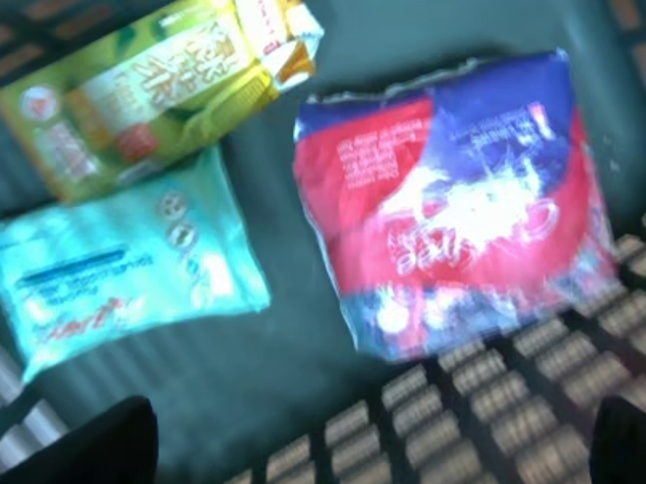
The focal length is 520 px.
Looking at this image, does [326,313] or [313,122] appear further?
[326,313]

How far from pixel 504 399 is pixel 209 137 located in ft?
0.60

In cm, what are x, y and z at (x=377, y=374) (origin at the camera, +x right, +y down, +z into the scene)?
(3.2, 7.6, 29.9)

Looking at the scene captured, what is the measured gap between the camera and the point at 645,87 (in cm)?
26.7

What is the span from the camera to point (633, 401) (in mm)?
187

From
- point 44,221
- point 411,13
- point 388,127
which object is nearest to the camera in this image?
point 388,127

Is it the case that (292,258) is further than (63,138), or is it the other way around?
(292,258)

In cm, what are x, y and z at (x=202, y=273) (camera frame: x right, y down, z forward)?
(-5.9, 1.6, 26.5)

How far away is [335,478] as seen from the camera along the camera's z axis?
24.8cm

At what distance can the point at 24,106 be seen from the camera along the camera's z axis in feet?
0.75

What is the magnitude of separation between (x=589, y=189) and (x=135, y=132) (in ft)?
0.68

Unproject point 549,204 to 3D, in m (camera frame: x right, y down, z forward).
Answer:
(0.103, -0.017, 0.228)

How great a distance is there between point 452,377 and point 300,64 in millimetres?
174

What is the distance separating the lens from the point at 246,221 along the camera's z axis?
0.28 m

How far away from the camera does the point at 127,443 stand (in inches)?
3.47

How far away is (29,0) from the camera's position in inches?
8.14

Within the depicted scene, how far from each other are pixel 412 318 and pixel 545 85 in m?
0.12

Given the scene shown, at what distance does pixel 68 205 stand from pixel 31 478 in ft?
0.67

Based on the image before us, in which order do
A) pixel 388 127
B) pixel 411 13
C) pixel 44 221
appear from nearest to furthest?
1. pixel 388 127
2. pixel 44 221
3. pixel 411 13

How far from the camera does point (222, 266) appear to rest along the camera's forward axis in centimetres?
26.8

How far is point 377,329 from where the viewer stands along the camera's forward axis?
24.0 cm

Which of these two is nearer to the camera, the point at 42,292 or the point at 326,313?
the point at 42,292

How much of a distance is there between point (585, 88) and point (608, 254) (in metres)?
0.10
